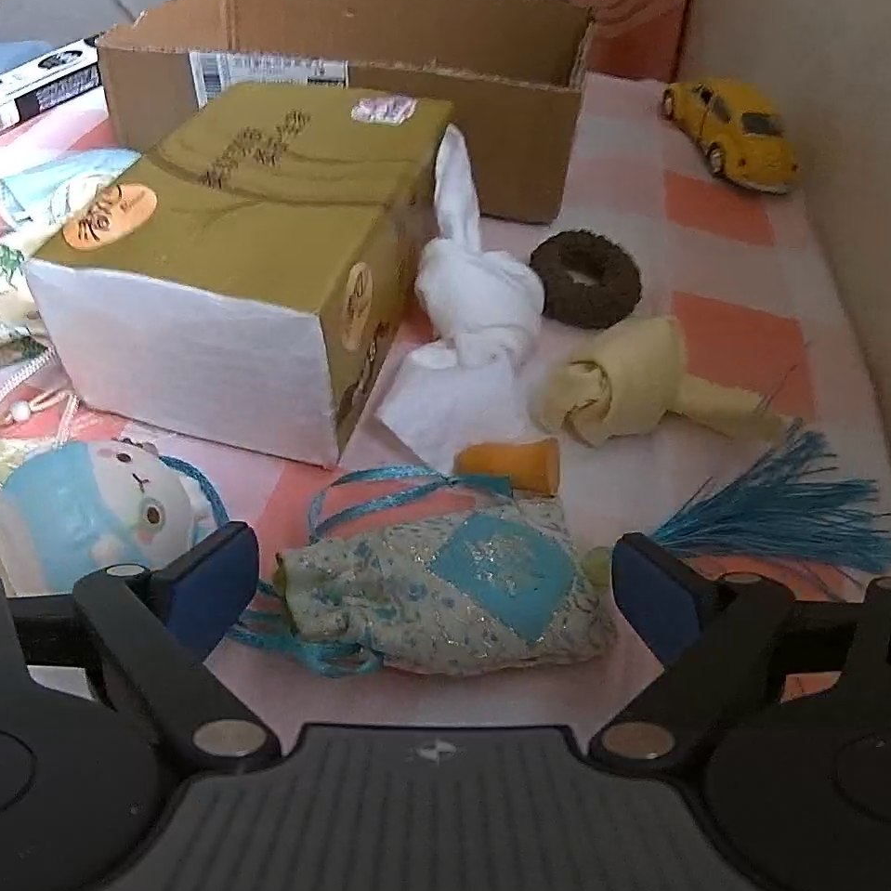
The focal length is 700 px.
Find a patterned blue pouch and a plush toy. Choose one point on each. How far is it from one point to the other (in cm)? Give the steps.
Patterned blue pouch: pixel (450, 595), depth: about 14.4 cm
Plush toy: pixel (107, 512), depth: about 13.1 cm
Difference in the image plane: about 7.4 cm
Depth difference = 14.4 - 13.1 = 1.3 cm
Distance = sqrt(difference in the image plane^2 + depth difference^2) = sqrt(7.4^2 + 1.3^2) = 7.5 cm
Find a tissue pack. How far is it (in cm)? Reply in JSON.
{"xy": [218, 260], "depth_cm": 16.5}
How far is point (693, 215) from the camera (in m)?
0.307
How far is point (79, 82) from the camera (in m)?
0.400
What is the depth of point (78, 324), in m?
0.177
